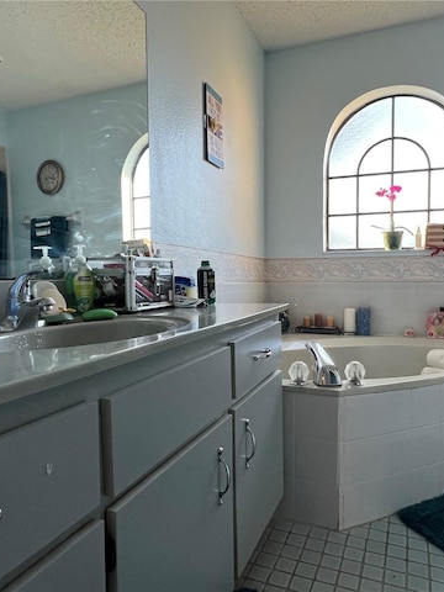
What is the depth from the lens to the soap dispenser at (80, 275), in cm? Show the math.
Edges: (77, 244), (82, 313)
True size across the view ~ 21.7 cm
Apparent size = sqrt((82 - 77)**2 + (313 - 244)**2) = 69 px
Focal length ~ 400 px
Distance = focal length * true size / apparent size = 400 * 21.7 / 69 = 125.8 cm
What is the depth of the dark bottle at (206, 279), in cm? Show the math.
Edges: (205, 260), (207, 304)
True size across the view ~ 18.0 cm
Apparent size = sqrt((207 - 205)**2 + (304 - 260)**2) = 44 px
Distance = focal length * true size / apparent size = 400 * 18.0 / 44 = 163.6 cm
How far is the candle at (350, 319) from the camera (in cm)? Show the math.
Edges: (349, 307), (349, 333)
True size across the view ~ 17.8 cm
Apparent size = 333 - 307 = 26 px
Distance = focal length * true size / apparent size = 400 * 17.8 / 26 = 273.8 cm
